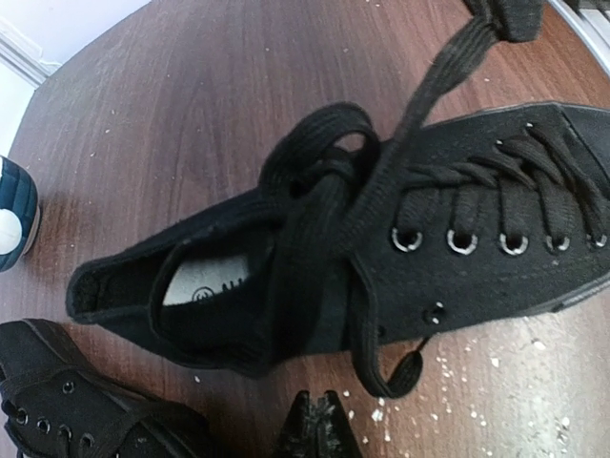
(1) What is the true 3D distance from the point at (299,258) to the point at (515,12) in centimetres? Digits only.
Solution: 9.1
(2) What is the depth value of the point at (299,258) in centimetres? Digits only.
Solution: 7.0
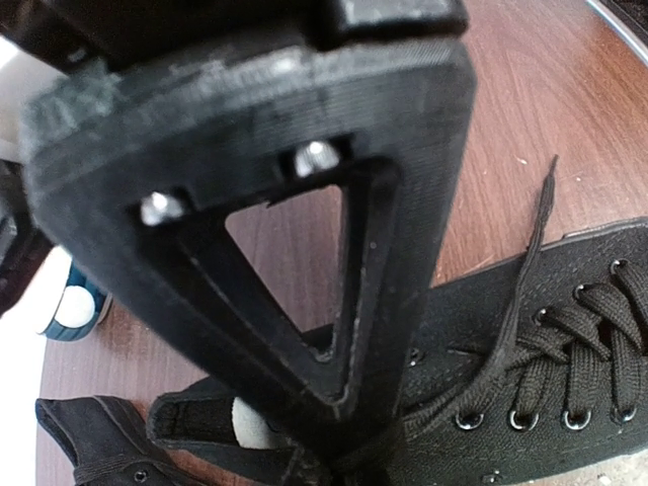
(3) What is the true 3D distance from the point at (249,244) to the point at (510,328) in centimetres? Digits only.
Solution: 17.6
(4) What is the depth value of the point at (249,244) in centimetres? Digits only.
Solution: 22.5
